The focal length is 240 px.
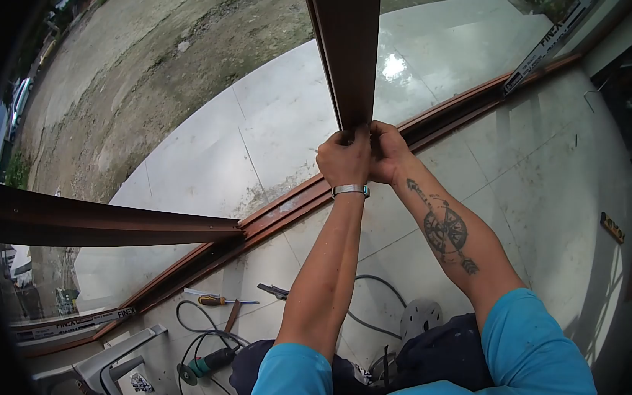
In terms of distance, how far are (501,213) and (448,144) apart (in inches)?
10.50

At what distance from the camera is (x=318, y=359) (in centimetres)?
22.3

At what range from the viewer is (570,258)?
0.454 metres

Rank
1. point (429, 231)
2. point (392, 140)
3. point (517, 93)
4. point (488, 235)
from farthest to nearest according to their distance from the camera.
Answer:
1. point (517, 93)
2. point (392, 140)
3. point (429, 231)
4. point (488, 235)

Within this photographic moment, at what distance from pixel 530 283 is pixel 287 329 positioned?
77.1 centimetres

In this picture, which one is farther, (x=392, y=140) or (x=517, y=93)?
(x=517, y=93)

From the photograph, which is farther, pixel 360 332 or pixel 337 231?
pixel 360 332

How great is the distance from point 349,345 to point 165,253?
70.0 cm

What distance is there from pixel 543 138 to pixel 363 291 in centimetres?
81.8

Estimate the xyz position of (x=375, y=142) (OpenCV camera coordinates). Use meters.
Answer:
(0.099, -0.094, 0.383)

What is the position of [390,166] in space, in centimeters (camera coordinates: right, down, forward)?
(11.6, -4.9, 35.5)

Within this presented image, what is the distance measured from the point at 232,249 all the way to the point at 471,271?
61.2cm

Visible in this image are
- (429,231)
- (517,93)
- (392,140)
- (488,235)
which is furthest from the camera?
(517,93)

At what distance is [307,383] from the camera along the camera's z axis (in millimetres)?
190

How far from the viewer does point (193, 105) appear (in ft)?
3.750

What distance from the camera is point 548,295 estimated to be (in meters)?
0.471

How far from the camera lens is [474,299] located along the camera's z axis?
233 mm

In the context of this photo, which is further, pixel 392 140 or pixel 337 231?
pixel 392 140

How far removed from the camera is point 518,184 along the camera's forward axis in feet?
1.754

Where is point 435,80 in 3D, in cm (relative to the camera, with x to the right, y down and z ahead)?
(37.0, -38.3, 62.1)

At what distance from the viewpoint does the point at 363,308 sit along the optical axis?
1.924 ft

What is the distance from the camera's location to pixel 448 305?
1.798 feet

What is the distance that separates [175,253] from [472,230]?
34.08 inches
